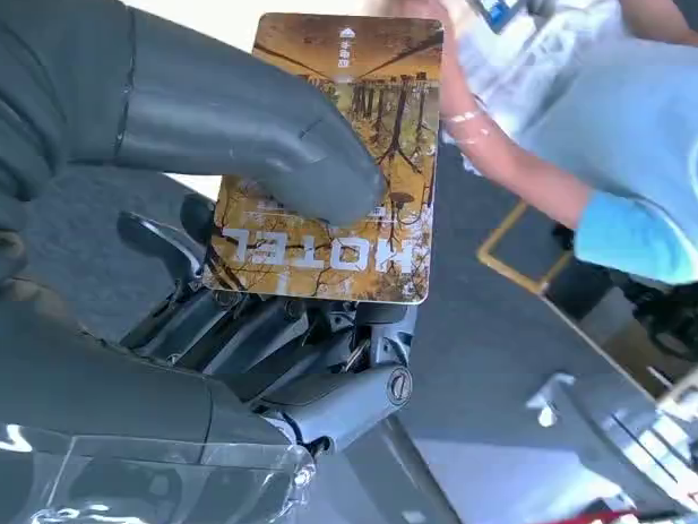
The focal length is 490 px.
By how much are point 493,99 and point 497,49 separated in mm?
82

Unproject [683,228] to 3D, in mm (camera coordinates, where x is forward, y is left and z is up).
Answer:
(650, -459, 47)

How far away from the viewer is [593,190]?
28.04 inches

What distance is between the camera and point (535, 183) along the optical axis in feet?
2.347

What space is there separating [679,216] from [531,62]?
0.361 metres

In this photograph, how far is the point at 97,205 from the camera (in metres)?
1.278

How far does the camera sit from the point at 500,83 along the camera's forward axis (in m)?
0.840

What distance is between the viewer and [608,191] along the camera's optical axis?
723mm

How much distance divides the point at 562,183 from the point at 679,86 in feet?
0.675

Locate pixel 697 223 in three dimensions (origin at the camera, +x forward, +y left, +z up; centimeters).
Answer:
(63.9, -47.0, 5.2)

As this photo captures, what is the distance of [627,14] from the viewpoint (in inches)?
31.83

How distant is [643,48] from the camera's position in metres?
0.758

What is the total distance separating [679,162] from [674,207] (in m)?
0.062

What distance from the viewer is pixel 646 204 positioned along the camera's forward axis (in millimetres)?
682

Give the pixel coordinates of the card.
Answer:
[408,138]
